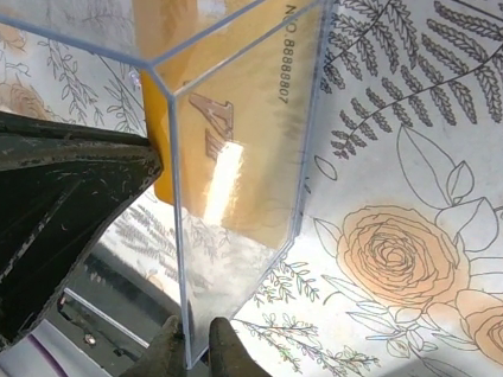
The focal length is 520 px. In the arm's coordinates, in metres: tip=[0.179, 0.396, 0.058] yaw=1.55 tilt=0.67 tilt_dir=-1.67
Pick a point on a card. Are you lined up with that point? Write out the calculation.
Card: at (250, 149)
Where the gripper would land if lowered vertically: (289, 229)
Gap right in the image ≈ -0.014 m
Gap up in the image ≈ 0.031 m
Image right, in the arm's axes = (cos(yaw), sin(yaw)) = (cos(1.55), sin(1.55)) = (0.021, 1.000)
Image up, in the arm's axes = (-sin(yaw), cos(yaw)) = (-1.000, 0.021)
Move = gap right * image right + gap up * image up = -0.014 * (0.021, 1.000) + 0.031 * (-1.000, 0.021) = (-0.031, -0.013) m
New position = tip + move = (0.179, 0.396) + (-0.031, -0.013) = (0.148, 0.383) m
Distance to move = sqrt((-0.031)^2 + (-0.013)^2) = 0.034 m
Lined up (within 0.02 m)? 0.034 >= 0.02, so no
